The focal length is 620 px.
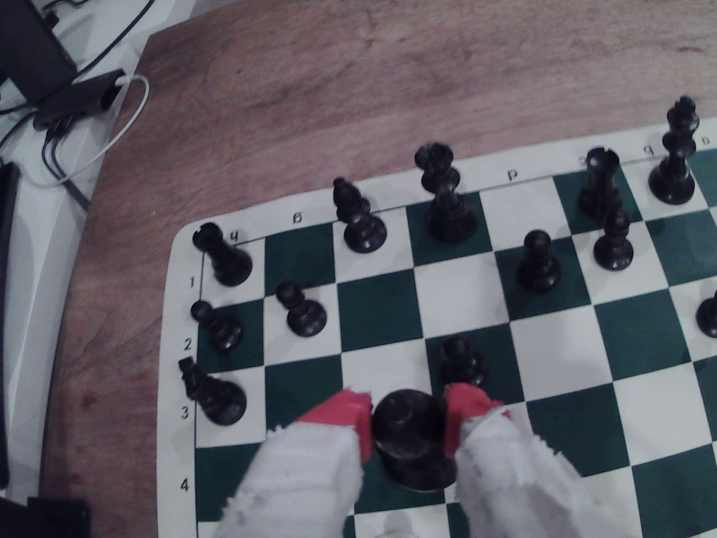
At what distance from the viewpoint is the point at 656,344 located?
0.749 ft

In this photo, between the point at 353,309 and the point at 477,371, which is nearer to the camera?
the point at 477,371

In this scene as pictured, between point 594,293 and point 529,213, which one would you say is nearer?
point 594,293

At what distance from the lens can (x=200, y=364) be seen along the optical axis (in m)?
0.28

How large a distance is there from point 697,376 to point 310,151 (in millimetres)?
236

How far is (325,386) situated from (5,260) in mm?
287

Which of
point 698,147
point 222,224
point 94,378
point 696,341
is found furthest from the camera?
point 222,224

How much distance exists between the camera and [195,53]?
17.57 inches

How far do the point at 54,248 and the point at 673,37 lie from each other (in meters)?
0.45

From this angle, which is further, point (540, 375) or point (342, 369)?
point (342, 369)

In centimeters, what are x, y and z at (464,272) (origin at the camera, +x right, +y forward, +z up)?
(4.7, 27.3, -0.1)

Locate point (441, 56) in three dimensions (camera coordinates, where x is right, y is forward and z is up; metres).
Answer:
(0.050, 0.358, 0.132)

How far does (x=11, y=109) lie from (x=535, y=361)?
565 millimetres

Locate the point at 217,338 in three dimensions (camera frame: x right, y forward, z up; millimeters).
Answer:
(-66, 281, -32)

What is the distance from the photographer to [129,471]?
0.867 feet

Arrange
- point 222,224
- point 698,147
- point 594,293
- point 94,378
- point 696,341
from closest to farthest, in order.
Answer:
1. point 696,341
2. point 594,293
3. point 698,147
4. point 94,378
5. point 222,224

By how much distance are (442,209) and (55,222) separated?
287mm

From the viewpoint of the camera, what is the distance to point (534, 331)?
248mm

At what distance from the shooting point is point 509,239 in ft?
0.91

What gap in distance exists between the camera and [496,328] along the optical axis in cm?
25.5

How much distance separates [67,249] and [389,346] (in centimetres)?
26.7

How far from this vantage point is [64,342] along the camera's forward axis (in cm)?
32.3

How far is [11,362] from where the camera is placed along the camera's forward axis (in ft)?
1.11
